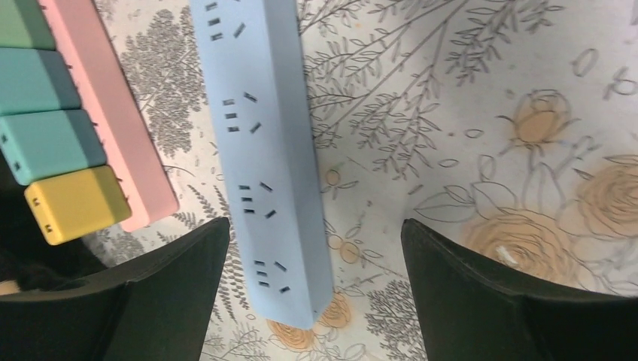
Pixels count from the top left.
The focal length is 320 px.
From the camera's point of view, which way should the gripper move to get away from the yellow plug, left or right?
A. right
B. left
A. right
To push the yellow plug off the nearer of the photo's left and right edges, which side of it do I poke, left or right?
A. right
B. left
A. right
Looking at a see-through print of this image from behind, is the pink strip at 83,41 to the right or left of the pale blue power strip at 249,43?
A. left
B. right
B. right
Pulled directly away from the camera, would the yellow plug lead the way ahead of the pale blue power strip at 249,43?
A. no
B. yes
B. yes
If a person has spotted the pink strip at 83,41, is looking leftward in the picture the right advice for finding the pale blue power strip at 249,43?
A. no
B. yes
A. no
